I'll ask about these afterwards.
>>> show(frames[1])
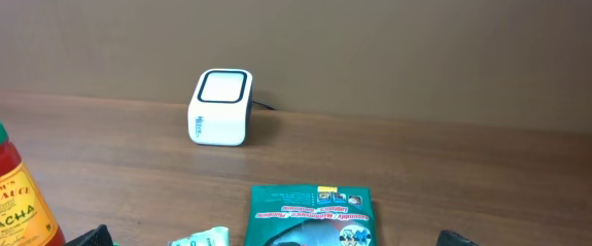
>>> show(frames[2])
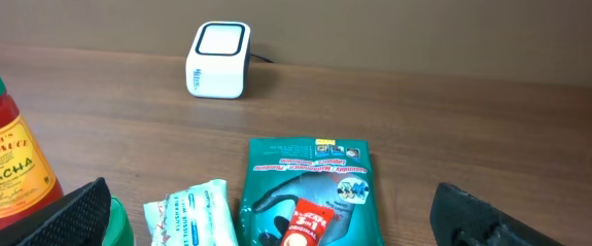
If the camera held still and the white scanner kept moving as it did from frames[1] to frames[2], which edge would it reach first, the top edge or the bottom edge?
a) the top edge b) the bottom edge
a
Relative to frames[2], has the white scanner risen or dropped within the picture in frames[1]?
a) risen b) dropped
b
